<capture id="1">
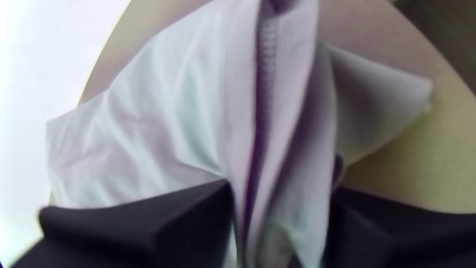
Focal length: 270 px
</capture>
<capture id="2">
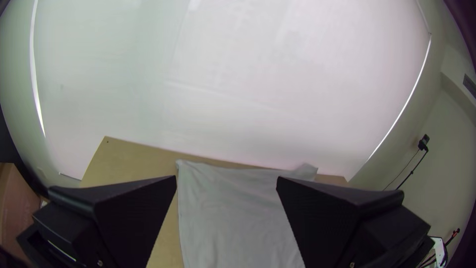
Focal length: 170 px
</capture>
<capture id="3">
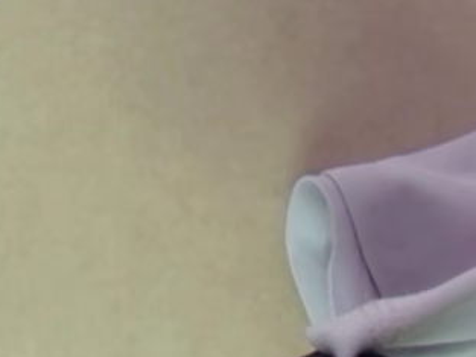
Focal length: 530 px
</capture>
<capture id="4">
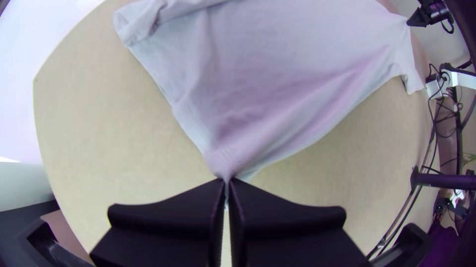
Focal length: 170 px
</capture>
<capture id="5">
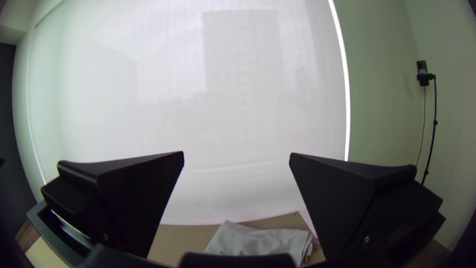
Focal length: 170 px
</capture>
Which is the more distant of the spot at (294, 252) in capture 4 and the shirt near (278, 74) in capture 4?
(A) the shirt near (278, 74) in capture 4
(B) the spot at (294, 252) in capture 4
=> (A) the shirt near (278, 74) in capture 4
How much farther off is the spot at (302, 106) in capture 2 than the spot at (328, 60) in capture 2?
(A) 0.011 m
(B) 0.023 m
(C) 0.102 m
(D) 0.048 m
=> (C) 0.102 m
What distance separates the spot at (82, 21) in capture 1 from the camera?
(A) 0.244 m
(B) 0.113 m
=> (A) 0.244 m
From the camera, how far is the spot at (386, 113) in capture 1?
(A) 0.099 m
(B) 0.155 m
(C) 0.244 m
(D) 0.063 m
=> (A) 0.099 m
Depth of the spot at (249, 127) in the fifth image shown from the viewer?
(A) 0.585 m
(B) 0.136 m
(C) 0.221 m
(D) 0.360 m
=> (A) 0.585 m
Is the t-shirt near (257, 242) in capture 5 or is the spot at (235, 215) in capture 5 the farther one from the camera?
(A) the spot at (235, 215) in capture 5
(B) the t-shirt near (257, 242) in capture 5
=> (A) the spot at (235, 215) in capture 5
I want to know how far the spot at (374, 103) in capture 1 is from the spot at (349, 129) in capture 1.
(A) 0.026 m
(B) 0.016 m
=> (B) 0.016 m
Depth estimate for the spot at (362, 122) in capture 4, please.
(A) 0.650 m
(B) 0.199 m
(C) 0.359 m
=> (B) 0.199 m
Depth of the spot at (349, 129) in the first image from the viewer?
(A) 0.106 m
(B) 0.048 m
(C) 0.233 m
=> (A) 0.106 m
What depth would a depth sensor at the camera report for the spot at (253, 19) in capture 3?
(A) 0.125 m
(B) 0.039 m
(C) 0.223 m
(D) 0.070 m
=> (C) 0.223 m
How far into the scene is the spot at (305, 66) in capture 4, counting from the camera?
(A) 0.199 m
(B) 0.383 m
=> (A) 0.199 m
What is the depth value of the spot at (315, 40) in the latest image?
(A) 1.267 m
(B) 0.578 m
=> (B) 0.578 m
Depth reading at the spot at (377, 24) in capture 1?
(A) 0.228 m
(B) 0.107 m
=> (B) 0.107 m
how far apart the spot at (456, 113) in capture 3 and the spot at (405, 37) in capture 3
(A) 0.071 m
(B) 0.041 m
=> (B) 0.041 m
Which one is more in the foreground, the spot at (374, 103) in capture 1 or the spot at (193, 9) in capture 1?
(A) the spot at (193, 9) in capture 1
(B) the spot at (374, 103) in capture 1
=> (B) the spot at (374, 103) in capture 1
